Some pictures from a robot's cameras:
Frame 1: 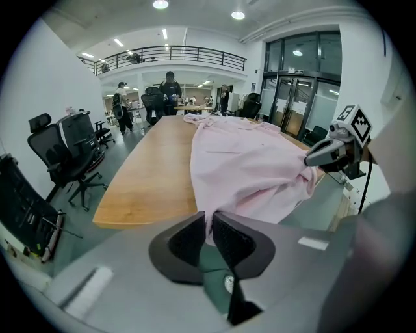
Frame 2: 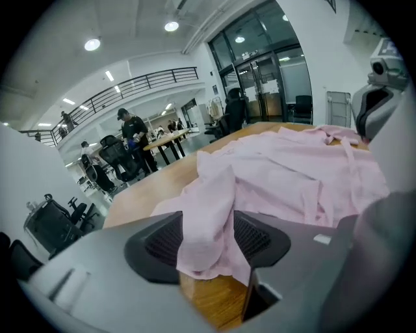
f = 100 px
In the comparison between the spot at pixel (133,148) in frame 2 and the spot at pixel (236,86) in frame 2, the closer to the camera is the spot at pixel (133,148) in frame 2.
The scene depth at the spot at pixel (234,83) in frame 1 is 5.27 m.
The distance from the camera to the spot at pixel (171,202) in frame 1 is 0.16 m.
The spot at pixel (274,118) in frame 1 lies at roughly 3.57 m from the camera.
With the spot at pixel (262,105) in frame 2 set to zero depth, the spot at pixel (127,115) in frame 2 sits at -1.67 m.
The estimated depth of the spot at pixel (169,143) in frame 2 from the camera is 1.67 m.
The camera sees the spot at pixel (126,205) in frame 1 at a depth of 0.14 m.
